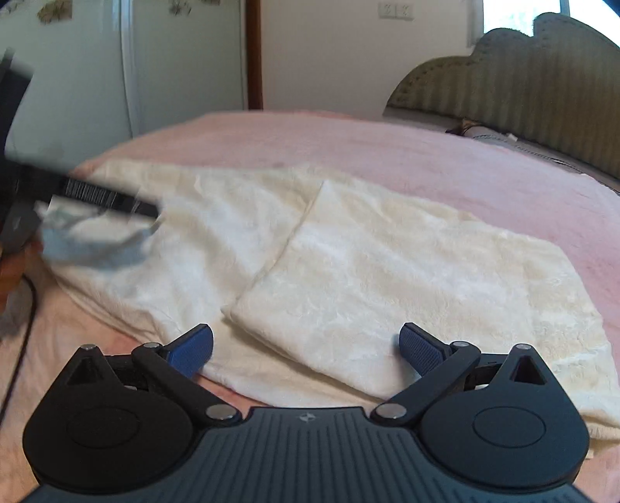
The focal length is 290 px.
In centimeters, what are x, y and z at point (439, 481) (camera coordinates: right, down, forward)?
(2.3, 3.8, 3.6)

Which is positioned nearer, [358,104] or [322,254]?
[322,254]

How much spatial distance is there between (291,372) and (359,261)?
0.292 ft

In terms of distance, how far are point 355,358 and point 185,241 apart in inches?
6.04

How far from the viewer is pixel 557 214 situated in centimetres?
26.5

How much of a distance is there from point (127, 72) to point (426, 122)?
140.4 centimetres

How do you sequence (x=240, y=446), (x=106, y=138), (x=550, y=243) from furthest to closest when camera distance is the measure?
(x=106, y=138)
(x=550, y=243)
(x=240, y=446)

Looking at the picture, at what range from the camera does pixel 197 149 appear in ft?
1.359

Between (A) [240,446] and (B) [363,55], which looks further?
(B) [363,55]

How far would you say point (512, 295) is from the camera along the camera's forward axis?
161 mm

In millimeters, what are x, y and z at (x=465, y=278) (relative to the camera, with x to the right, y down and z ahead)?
(107, 11, 178)

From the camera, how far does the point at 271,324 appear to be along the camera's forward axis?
0.475 ft

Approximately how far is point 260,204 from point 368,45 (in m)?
1.481

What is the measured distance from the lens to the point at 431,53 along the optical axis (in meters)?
1.091

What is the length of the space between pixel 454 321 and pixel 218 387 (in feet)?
0.427

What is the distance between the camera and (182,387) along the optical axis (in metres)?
0.065

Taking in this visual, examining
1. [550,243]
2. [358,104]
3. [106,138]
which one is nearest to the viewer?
[550,243]

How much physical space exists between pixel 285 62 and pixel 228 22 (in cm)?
42.8

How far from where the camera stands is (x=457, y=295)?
163 millimetres

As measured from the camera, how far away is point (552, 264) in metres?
0.185

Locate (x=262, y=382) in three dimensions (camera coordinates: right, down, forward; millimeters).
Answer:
(-22, 56, 126)

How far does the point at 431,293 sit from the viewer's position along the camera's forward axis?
0.165 meters

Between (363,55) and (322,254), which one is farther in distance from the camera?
(363,55)
